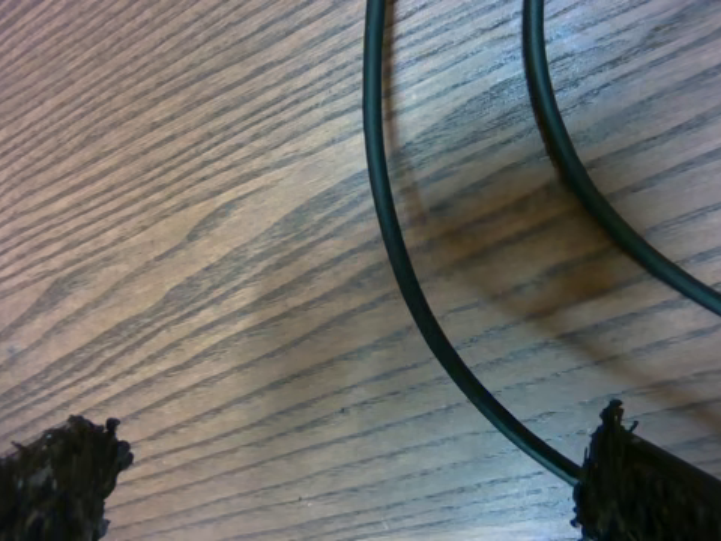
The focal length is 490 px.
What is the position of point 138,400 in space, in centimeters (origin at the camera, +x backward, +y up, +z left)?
(-17.9, -4.8, 8.2)

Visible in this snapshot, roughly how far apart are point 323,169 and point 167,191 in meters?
0.055

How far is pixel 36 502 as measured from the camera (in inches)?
2.77

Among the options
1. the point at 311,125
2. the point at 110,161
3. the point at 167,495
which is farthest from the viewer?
the point at 167,495

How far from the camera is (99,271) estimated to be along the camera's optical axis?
17.2 centimetres

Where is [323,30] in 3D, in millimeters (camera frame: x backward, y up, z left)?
(-133, 66, 10)

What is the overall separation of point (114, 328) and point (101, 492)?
9.8cm

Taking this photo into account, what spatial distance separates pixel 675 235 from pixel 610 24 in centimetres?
5.3

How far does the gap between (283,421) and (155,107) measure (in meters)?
0.110

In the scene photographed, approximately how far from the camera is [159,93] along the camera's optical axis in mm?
151

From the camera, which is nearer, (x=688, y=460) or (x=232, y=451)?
(x=688, y=460)

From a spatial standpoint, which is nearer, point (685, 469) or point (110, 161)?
point (685, 469)

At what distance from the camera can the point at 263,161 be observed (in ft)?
0.478

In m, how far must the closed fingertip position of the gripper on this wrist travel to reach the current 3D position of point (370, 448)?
0.066

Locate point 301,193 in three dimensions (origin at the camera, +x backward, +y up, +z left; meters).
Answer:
(-0.145, 0.023, 0.018)

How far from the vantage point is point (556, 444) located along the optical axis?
0.457ft

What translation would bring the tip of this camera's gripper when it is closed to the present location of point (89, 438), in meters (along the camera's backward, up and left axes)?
(0.011, 0.005, 0.046)

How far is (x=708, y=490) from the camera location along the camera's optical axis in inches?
2.67

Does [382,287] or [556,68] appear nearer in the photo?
[556,68]

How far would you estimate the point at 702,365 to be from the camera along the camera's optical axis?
4.90 inches

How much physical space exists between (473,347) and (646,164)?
64mm

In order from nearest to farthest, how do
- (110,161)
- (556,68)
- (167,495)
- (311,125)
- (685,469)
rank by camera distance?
1. (685,469)
2. (556,68)
3. (311,125)
4. (110,161)
5. (167,495)

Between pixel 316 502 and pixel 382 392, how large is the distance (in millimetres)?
50

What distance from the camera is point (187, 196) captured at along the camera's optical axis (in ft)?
0.510

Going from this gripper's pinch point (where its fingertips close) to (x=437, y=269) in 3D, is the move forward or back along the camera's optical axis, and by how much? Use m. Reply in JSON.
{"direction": "forward", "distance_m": 0.043}

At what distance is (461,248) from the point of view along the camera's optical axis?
0.135 m

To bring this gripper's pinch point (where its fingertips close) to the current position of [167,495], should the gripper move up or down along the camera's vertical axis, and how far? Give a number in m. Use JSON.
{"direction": "down", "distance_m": 0.052}
